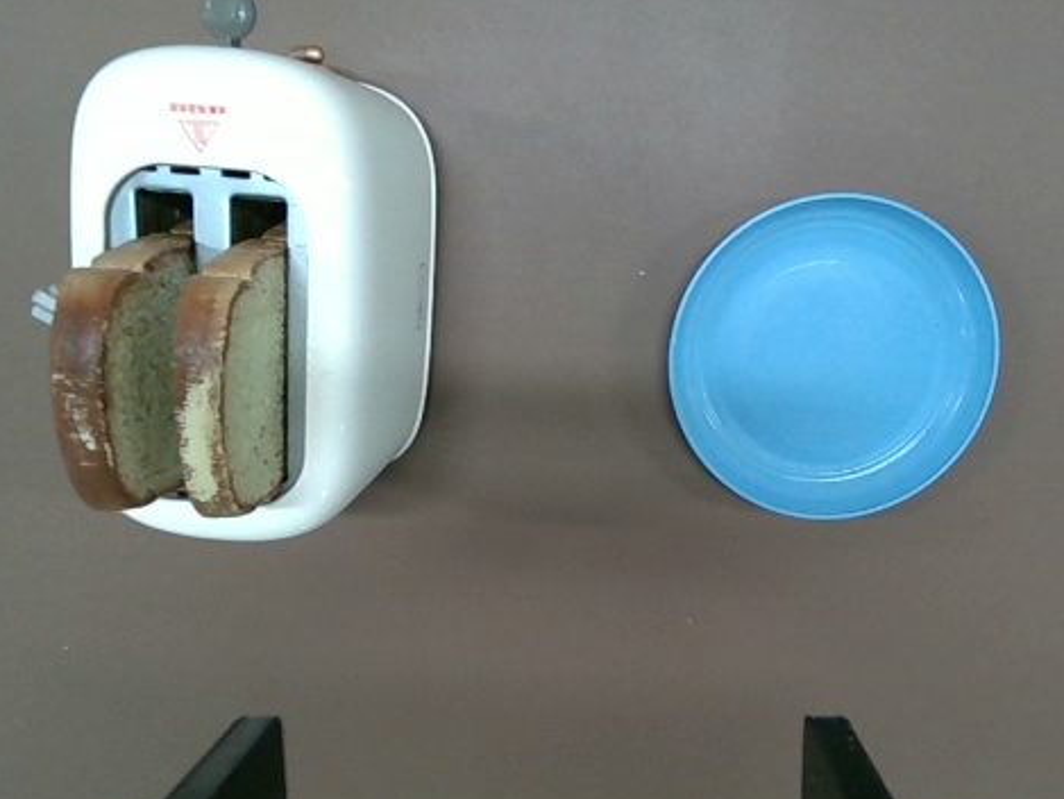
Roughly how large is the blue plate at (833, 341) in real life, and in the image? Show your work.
Actual size: about 19.7 cm
Edges: (670, 357), (997, 357)
Size in the image = 997 - 670 = 327 px
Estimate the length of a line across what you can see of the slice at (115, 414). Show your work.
Actual size: about 10.4 cm
Edges: (110, 510), (124, 247)
Size in the image = sqrt((124 - 110)^2 + (510 - 247)^2) = 263 px
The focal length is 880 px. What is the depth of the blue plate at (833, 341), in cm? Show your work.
Depth = focal length * actual size / size in the image = 880 * 19.7 / 327 = 53.0 cm
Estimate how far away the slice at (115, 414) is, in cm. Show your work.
Depth = focal length * actual size / size in the image = 880 * 10.4 / 263 = 34.8 cm
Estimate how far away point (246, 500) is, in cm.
36.0
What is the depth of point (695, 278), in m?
0.518
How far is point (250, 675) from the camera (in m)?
0.604
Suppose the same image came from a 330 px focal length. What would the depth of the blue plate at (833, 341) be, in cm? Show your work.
Depth = focal length * actual size / size in the image = 330 * 19.7 / 327 = 19.9 cm
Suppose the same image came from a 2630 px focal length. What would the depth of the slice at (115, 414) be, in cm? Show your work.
Depth = focal length * actual size / size in the image = 2630 * 10.4 / 263 = 104.0 cm
